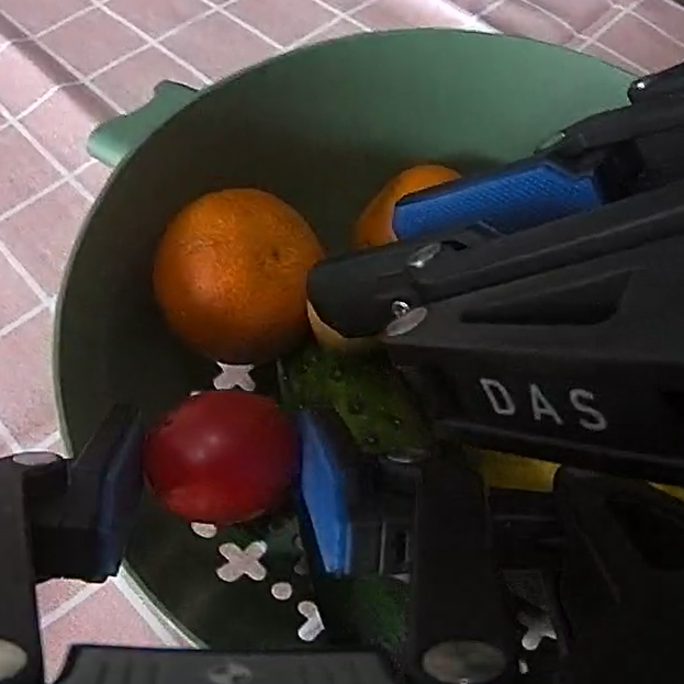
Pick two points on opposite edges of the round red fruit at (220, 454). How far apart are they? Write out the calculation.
True span ≈ 2.6 cm
Opposite edges: (220, 390), (220, 527)
Span in pixels = 527 − 390 = 137 px
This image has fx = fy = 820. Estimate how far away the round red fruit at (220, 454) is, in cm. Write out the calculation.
Distance from the camera = focal length × true span / span in pixels = 820 × 2.6 / 137 = 15.6 cm
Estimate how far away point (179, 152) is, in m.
0.222
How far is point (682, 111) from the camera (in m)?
0.140
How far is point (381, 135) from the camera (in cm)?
25.7
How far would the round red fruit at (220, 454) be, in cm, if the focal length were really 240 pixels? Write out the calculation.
Distance from the camera = focal length × true span / span in pixels = 240 × 2.6 / 137 = 4.6 cm
